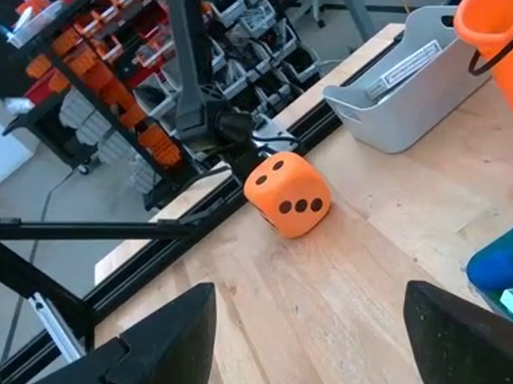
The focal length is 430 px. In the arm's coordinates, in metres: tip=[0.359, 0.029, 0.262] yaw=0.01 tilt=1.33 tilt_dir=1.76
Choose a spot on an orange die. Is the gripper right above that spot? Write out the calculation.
Orange die: pixel (287, 190)
Going straight down, the gripper lands: below the picture
Gap right in the picture ≈ -0.106 m
Gap up in the picture ≈ 0.355 m
Picture right, in the arm's axes = (cos(yaw), sin(yaw)) = (cos(0.01), sin(0.01)) = (1.000, 0.010)
Picture up, in the arm's axes = (-sin(yaw), cos(yaw)) = (-0.010, 1.000)
Move = gap right · picture right + gap up · picture up = -0.106 · (1.000, 0.010) + 0.355 · (-0.010, 1.000) = (-0.110, 0.354) m
Goal = tip + move = (0.359, 0.029) + (-0.110, 0.354) = (0.249, 0.383) m
Length of the move = √((-0.110)² + 0.354²) = 0.371 m
Lined up (within 0.02 m)? 0.371 ≥ 0.02, so no
